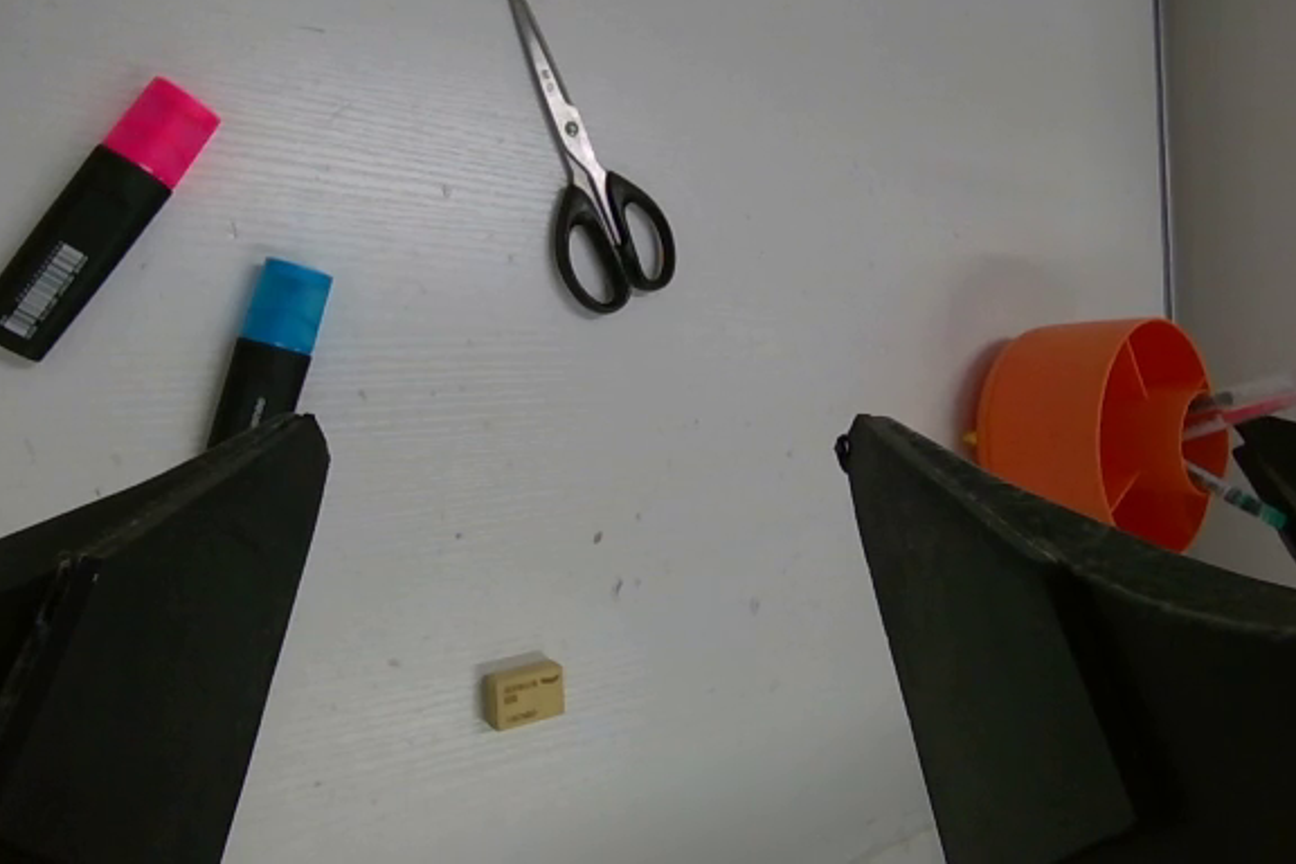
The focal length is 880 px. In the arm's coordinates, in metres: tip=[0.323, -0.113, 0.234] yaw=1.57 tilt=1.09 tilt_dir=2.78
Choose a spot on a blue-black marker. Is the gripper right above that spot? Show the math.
Blue-black marker: at (268, 367)
Spot straight below the gripper: (280, 424)
Error right in the picture ≈ -0.008 m
Error up in the picture ≈ 0.021 m
Picture right, in the arm's axes = (cos(yaw), sin(yaw)) = (cos(1.57), sin(1.57)) = (0.001, 1.000)
Picture up, in the arm's axes = (-sin(yaw), cos(yaw)) = (-1.000, 0.001)
Move = error right · picture right + error up · picture up = -0.008 · (0.001, 1.000) + 0.021 · (-1.000, 0.001) = (-0.021, -0.008) m
Goal = tip + move = (0.323, -0.113) + (-0.021, -0.008) = (0.302, -0.121) m
Distance to move = √((-0.021)² + (-0.008)²) = 0.022 m
Lined up (within 0.02 m)? 0.022 ≥ 0.02, so no
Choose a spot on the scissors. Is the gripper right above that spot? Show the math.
Scissors: at (599, 199)
Spot straight below the gripper: (280, 424)
Error right in the picture ≈ 0.140 m
Error up in the picture ≈ 0.104 m
Picture right, in the arm's axes = (cos(yaw), sin(yaw)) = (cos(1.57), sin(1.57)) = (0.001, 1.000)
Picture up, in the arm's axes = (-sin(yaw), cos(yaw)) = (-1.000, 0.001)
Move = error right · picture right + error up · picture up = 0.140 · (0.001, 1.000) + 0.104 · (-1.000, 0.001) = (-0.104, 0.140) m
Goal = tip + move = (0.323, -0.113) + (-0.104, 0.140) = (0.219, 0.027) m
Distance to move = √((-0.104)² + 0.140²) = 0.174 m
Lined up (within 0.02 m)? 0.174 ≥ 0.02, so no
